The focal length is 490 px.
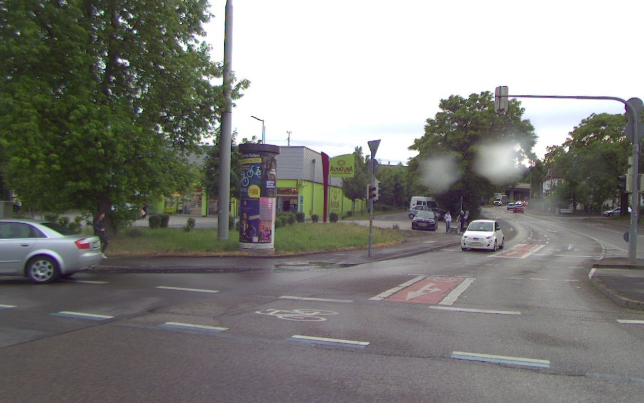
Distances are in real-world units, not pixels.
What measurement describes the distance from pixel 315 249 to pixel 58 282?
1104 cm

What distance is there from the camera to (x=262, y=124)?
135 feet

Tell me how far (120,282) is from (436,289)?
21.3 feet

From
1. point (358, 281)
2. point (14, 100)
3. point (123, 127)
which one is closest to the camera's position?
point (358, 281)

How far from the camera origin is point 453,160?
48.8 metres

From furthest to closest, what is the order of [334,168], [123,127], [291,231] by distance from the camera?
[334,168] > [291,231] > [123,127]

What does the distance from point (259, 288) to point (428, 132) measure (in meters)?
45.2

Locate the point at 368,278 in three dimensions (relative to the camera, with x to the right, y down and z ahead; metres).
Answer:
(1.15, 1.82, 11.89)

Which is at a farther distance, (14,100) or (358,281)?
(14,100)

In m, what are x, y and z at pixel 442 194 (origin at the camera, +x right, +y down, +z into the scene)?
(13.41, -0.79, 53.24)

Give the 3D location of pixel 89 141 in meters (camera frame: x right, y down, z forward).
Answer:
(-8.32, -2.06, 17.94)

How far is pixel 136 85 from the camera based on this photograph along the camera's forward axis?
1860cm

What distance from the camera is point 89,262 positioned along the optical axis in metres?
11.6

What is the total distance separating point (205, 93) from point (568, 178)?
57282 millimetres

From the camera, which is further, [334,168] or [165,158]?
[334,168]

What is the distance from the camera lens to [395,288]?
9943mm

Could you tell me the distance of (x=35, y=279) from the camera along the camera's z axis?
1071 cm

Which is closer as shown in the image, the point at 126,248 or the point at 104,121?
the point at 104,121

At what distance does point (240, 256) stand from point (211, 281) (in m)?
6.43

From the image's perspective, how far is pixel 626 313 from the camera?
24.6 ft

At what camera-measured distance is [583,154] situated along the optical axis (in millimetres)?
59409

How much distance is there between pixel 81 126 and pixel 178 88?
3851 millimetres

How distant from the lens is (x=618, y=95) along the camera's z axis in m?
16.9
